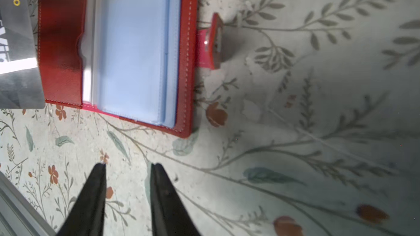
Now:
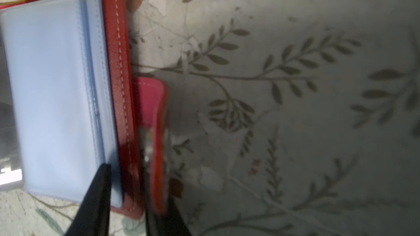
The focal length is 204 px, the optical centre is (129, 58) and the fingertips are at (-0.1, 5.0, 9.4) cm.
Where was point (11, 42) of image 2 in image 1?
[113, 5]
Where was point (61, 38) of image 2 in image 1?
[149, 1]
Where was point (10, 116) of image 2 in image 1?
[104, 55]
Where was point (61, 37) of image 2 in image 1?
[149, 1]
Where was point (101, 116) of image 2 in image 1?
[169, 55]
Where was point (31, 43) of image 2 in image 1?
[128, 5]
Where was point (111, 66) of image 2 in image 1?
[182, 21]
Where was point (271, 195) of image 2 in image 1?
[303, 125]
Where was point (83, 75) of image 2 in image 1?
[161, 28]
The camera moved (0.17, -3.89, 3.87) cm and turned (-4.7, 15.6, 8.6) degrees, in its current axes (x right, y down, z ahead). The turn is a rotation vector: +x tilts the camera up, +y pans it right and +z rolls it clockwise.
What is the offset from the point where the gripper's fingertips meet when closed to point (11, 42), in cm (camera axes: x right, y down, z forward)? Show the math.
In image 1: (113, 5)
Lens distortion: small
Without the rotation = (113, 5) rotated by (4.7, -15.6, -8.6) degrees = (43, -10)
Shift in y = -10 - 42 = -52 px
Pixels from centre = -10 - 58 = -68 px
Depth = (focal length * move down - pixels from centre * move ahead) / shift = (204 * (-3.89) - (-68) * 3.87) / (-52) = (-793.56 - (-263.16)) / (-52) = -530.4 / (-52) = 10.2 cm
Right of the camera = (x - centre x) * depth / focal length = (11 - 129) * 10.2 / 204 = -5.9 cm
Down from the camera = (y - centre y) * depth / focal length = (42 - 58) * 10.2 / 204 = -0.8 cm
From the fingertips = (right, down, depth) - fingertips = (-5.9, -0.8, 10.2) - (-0.1, 5.0, 9.4) = (-5.8, -5.8, 0.8) cm
Is that point where the fingertips would close? no
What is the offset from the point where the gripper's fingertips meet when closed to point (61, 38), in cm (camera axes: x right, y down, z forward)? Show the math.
In image 1: (149, 1)
Lens distortion: small
Without the rotation = (149, 1) rotated by (4.7, -15.6, -8.6) degrees = (82, -17)
Shift in y = -17 - 38 = -55 px
Pixels from centre = -17 - 58 = -75 px
Depth = (focal length * move down - pixels from centre * move ahead) / shift = (204 * (-3.89) - (-75) * 3.87) / (-55) = (-793.56 - (-290.25)) / (-55) = -503.31 / (-55) = 9.2 cm
Right of the camera = (x - centre x) * depth / focal length = (61 - 129) * 9.2 / 204 = -3.1 cm
Down from the camera = (y - centre y) * depth / focal length = (38 - 58) * 9.2 / 204 = -0.9 cm
From the fingertips = (right, down, depth) - fingertips = (-3.1, -0.9, 9.2) - (-0.1, 5.0, 9.4) = (-3.0, -5.9, -0.2) cm
Is that point where the fingertips would close? no
